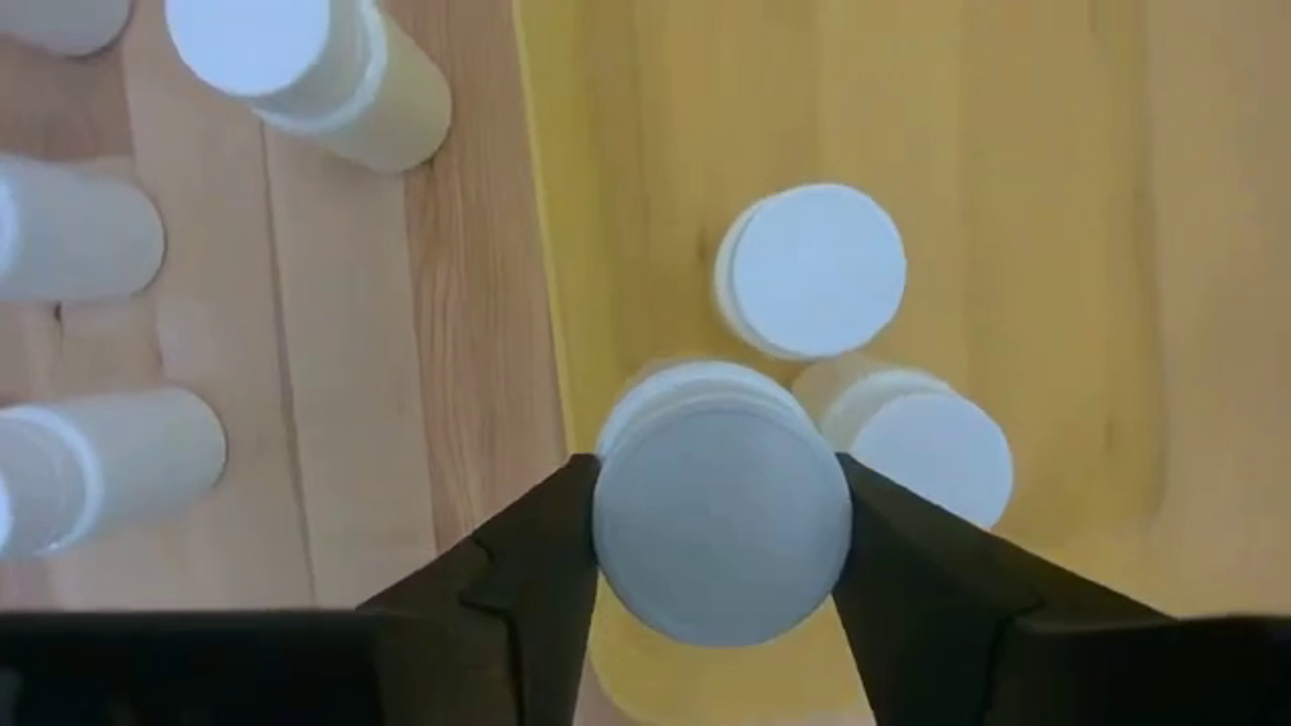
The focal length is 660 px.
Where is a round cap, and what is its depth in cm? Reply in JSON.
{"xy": [817, 263], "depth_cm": 13.4}
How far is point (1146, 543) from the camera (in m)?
0.208
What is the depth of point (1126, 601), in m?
0.061
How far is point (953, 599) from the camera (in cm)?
6.6
